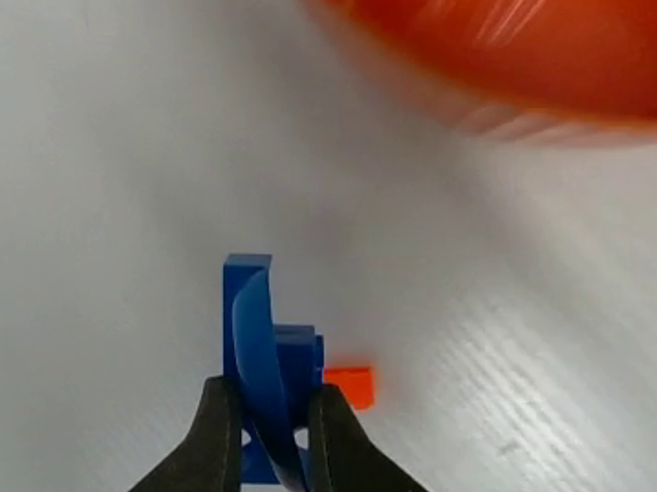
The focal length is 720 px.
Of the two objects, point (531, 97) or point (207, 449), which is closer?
point (207, 449)

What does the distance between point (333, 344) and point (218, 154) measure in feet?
0.212

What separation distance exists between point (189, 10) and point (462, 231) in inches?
3.90

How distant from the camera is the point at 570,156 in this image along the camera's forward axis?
0.662 ft

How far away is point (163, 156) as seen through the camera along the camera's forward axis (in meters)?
0.210

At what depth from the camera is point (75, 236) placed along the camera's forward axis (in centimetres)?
21.4

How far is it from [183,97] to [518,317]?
11.4 centimetres

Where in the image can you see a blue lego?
(271, 366)

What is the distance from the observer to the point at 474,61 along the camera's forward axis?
18.9 cm

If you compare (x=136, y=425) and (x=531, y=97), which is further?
(x=136, y=425)

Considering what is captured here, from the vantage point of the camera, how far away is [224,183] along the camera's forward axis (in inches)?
8.23

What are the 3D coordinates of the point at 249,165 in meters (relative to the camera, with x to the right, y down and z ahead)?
(-0.023, -0.023, 0.208)

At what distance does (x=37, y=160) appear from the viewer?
21.2 centimetres

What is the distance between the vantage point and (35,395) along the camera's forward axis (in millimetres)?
219

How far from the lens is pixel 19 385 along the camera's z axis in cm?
21.9

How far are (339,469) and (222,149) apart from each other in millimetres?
131

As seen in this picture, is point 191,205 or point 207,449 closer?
point 207,449

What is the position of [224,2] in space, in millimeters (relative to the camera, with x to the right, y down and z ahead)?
(-29, -68, 205)
